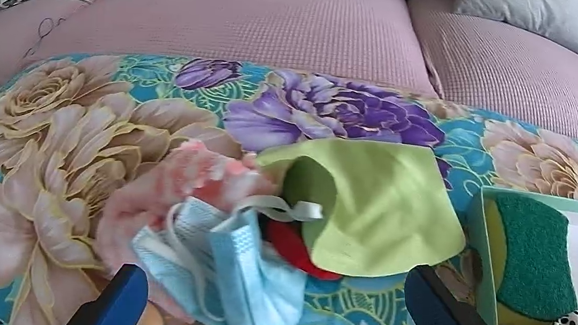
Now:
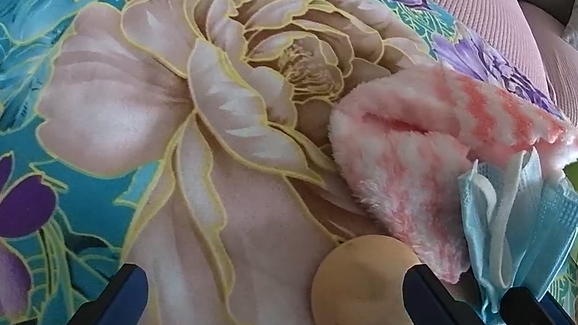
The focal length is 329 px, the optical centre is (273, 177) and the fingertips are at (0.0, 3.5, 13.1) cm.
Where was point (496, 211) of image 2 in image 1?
[179, 259]
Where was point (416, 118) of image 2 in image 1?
[133, 206]
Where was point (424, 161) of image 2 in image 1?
[127, 237]
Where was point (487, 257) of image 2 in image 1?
[193, 297]
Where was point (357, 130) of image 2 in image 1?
[105, 228]
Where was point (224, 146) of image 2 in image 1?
[50, 257]
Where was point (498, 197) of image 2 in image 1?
[172, 247]
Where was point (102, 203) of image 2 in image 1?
[0, 301]
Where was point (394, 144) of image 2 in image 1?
[115, 230]
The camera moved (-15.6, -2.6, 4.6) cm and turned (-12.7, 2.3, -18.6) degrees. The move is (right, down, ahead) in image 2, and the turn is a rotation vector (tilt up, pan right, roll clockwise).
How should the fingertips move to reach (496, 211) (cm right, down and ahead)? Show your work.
Match in image 1: (179, 259)
Lens distortion: too large to triangulate
Depth ≈ 11.5 cm
Right of the camera ≈ 9.4 cm
Down from the camera ≈ 1.5 cm
From the fingertips = (right, down, depth) − fingertips = (9.4, 1.5, 11.5) − (0.0, 3.5, 13.1) = (9.4, -2.0, -1.6) cm
Between the fingers? no
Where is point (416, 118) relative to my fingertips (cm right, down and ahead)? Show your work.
Match in image 1: (133, 206)
Lens distortion: too large to triangulate
Depth ≈ 14.1 cm
Right of the camera ≈ 6.6 cm
Down from the camera ≈ -2.7 cm
From the fingertips = (right, down, depth) − fingertips = (6.6, -2.7, 14.1) − (0.0, 3.5, 13.1) = (6.6, -6.2, 1.0) cm
Between the fingers? no
